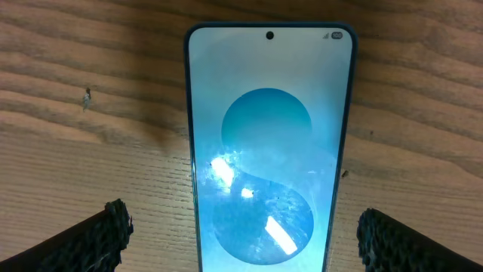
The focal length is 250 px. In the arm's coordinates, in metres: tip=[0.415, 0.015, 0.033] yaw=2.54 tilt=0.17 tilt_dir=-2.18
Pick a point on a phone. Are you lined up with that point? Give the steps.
Phone: at (270, 70)
Spot straight below the gripper: (241, 184)
Offset right in the image ≈ 0.012 m
Offset up in the image ≈ 0.057 m
Image right, in the arm's axes = (cos(yaw), sin(yaw)) = (cos(2.54), sin(2.54)) = (-0.824, 0.566)
Image up, in the arm's axes = (-sin(yaw), cos(yaw)) = (-0.566, -0.824)
Move = offset right × image right + offset up × image up = 0.012 × (-0.824, 0.566) + 0.057 × (-0.566, -0.824) = (-0.042, -0.040) m
Target = tip + move = (0.415, 0.015) + (-0.042, -0.040) = (0.373, -0.025) m
Length of the move = √((-0.042)² + (-0.040)²) = 0.058 m
Lined up (within 0.02 m)? 0.058 ≥ 0.02, so no
